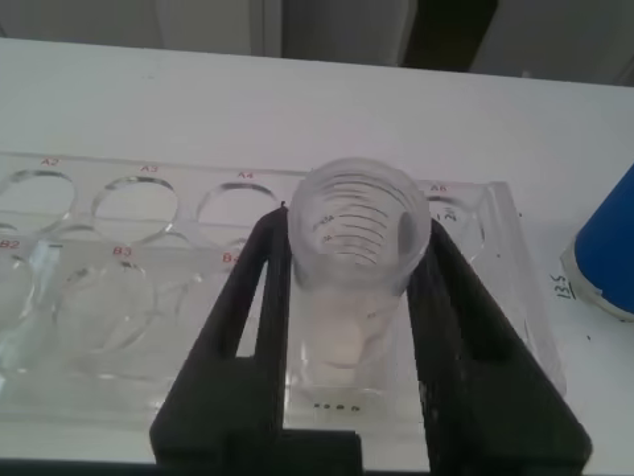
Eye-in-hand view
From the viewpoint of this photo, the point at (546,128) is 291 mm away.
Relative to the camera, the point at (494,177) sits at a depth of 263 mm.
Measured from the camera, the point at (538,241) is 239 mm away.
From where the picture was taken, the point at (440,172) is about 261 mm away.
The depth of the point at (572,250) is 235 mm.
As the crow flies, the point at (440,172) to the point at (572,250) is 84 mm.
